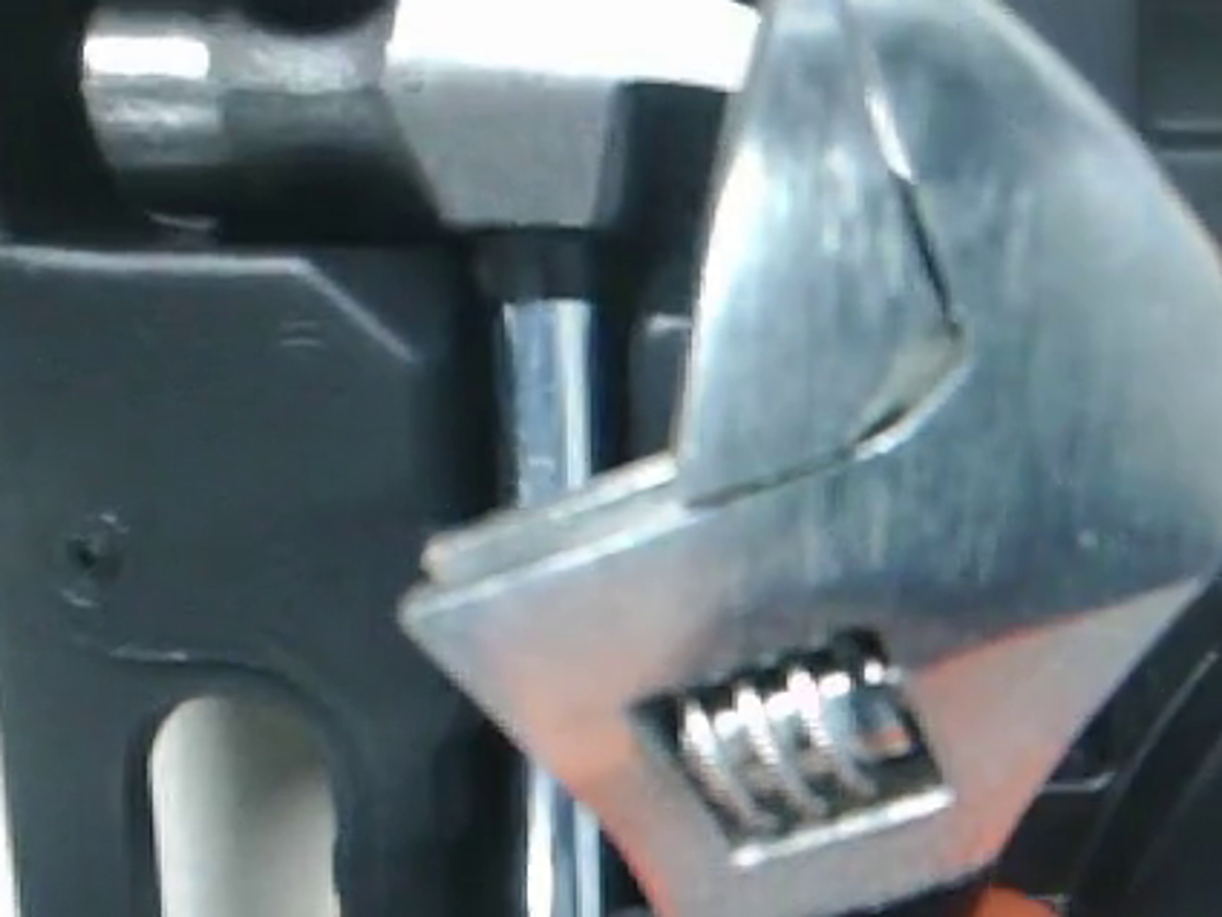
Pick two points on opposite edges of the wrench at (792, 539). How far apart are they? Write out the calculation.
True size ~ 5.4 cm
Edges: (584, 798), (1125, 127)
Size in pixels = sqrt((1125 - 584)**2 + (798 - 127)**2) = 862 px
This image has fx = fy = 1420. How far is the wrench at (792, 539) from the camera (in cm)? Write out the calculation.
Distance from the camera = focal length * true size / size in pixels = 1420 * 5.4 / 862 = 8.9 cm
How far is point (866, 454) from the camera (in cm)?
8.5
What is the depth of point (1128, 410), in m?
0.085
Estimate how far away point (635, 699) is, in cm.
9.3
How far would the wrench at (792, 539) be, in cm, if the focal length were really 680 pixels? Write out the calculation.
Distance from the camera = focal length * true size / size in pixels = 680 * 5.4 / 862 = 4.3 cm
